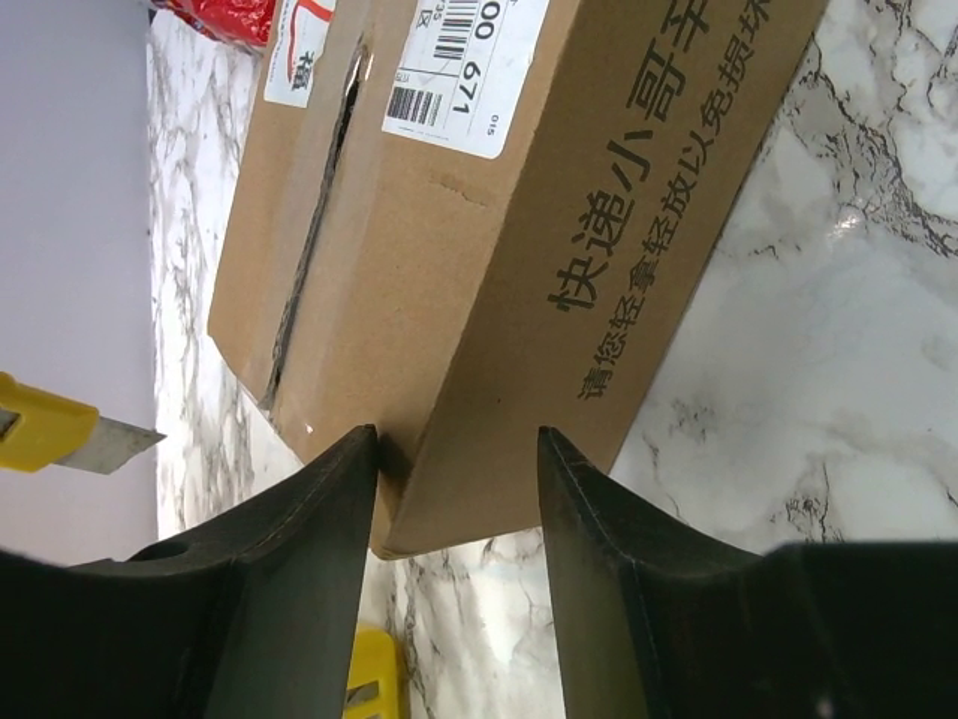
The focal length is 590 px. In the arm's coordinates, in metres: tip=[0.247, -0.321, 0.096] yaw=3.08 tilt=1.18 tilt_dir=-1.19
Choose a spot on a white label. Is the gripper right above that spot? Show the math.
White label: at (467, 56)
Where the gripper would land: (458, 440)
Offset right in the picture: about 0.023 m
Offset up in the picture: about 0.086 m
Picture right, in the arm's axes = (cos(yaw), sin(yaw)) = (cos(3.08), sin(3.08)) = (-0.998, 0.062)
Picture up, in the arm's axes = (-sin(yaw), cos(yaw)) = (-0.062, -0.998)
Move = offset right * picture right + offset up * picture up = 0.023 * (-0.998, 0.062) + 0.086 * (-0.062, -0.998) = (-0.028, -0.084) m
Target = tip + move = (0.247, -0.321) + (-0.028, -0.084) = (0.219, -0.405) m
Distance to move = sqrt((-0.028)^2 + (-0.084)^2) = 0.089 m
Lined up (within 0.02 m)? 0.089 >= 0.02, so no
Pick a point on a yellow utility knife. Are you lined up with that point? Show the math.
Yellow utility knife: at (48, 427)
Where the gripper would land: (458, 440)
Offset right in the picture: about -0.071 m
Offset up in the picture: about 0.004 m
Picture right, in the arm's axes = (cos(yaw), sin(yaw)) = (cos(3.08), sin(3.08)) = (-0.998, 0.062)
Picture up, in the arm's axes = (-sin(yaw), cos(yaw)) = (-0.062, -0.998)
Move = offset right * picture right + offset up * picture up = -0.071 * (-0.998, 0.062) + 0.004 * (-0.062, -0.998) = (0.071, -0.008) m
Target = tip + move = (0.247, -0.321) + (0.071, -0.008) = (0.318, -0.329) m
Distance to move = sqrt(0.071^2 + (-0.008)^2) = 0.071 m
Lined up (within 0.02 m)? 0.071 >= 0.02, so no
